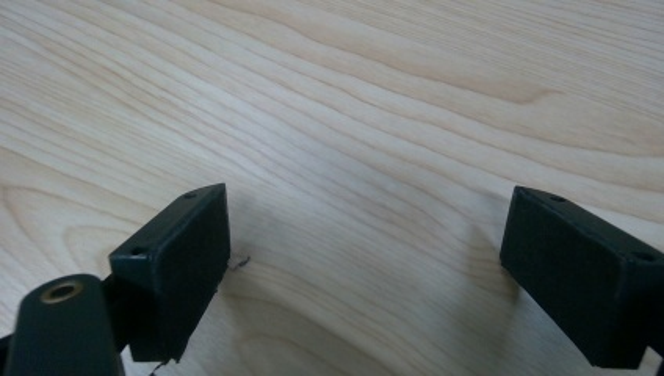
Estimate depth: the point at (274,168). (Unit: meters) 0.118
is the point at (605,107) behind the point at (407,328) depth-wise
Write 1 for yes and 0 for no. 1
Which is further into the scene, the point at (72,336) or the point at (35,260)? point at (35,260)
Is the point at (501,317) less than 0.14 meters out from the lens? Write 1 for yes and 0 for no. 1
